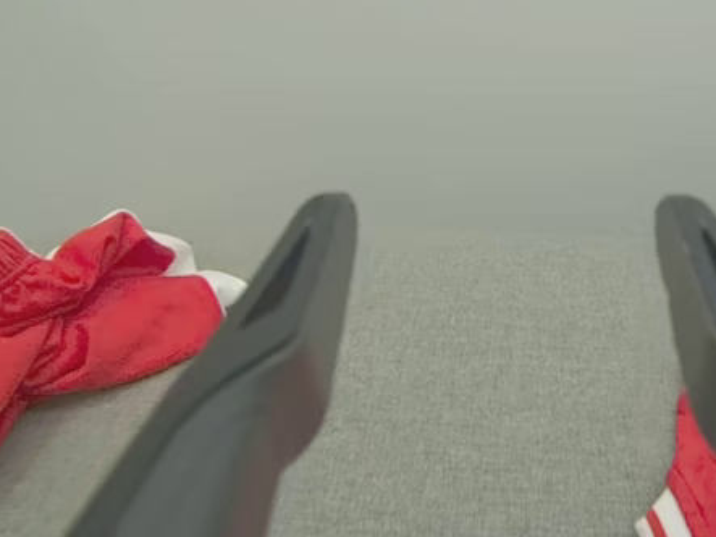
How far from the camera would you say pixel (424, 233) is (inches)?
18.0
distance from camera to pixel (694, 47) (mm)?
627
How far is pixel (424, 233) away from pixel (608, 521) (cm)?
22.5
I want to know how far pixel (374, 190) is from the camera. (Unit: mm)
779
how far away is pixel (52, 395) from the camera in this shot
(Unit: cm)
34.5
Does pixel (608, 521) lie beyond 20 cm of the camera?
Yes.
